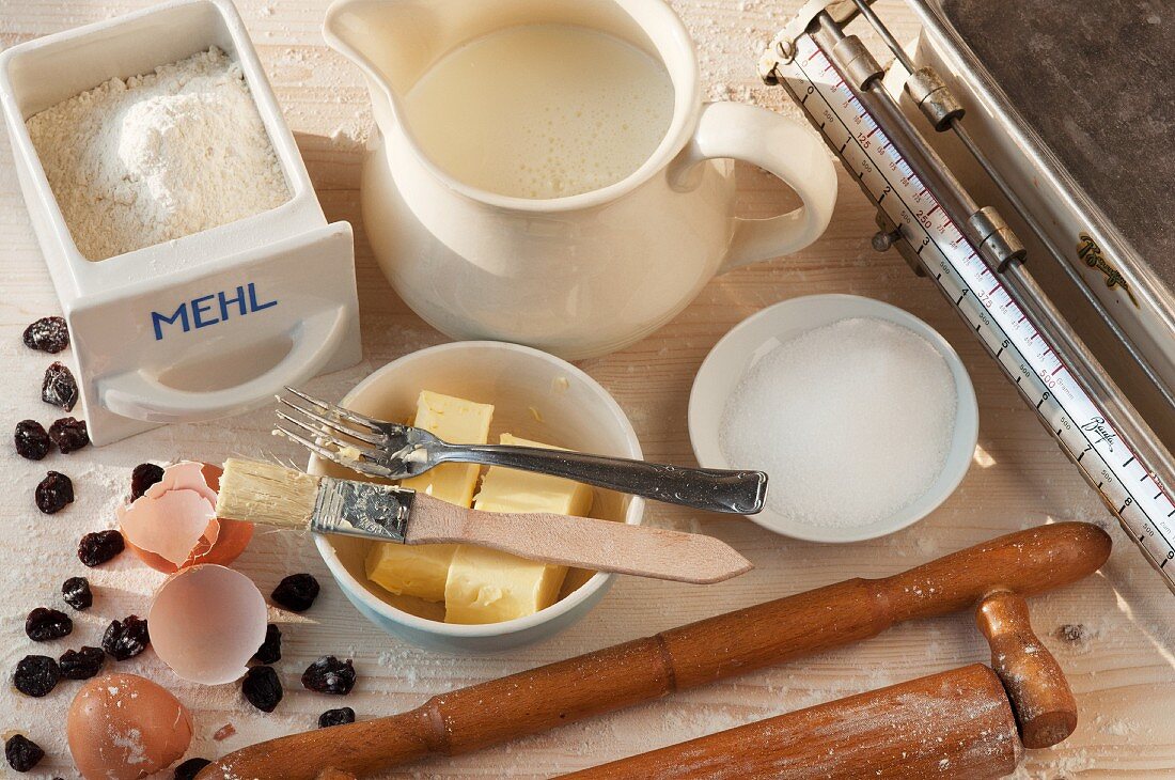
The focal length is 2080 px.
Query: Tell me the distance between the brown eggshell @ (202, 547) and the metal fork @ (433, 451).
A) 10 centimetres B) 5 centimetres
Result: A
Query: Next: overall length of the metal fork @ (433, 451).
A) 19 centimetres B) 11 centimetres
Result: A
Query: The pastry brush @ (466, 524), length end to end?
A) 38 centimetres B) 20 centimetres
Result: B
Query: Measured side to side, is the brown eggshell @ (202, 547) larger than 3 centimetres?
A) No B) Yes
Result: B
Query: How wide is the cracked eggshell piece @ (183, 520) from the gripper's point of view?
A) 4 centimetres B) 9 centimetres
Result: A
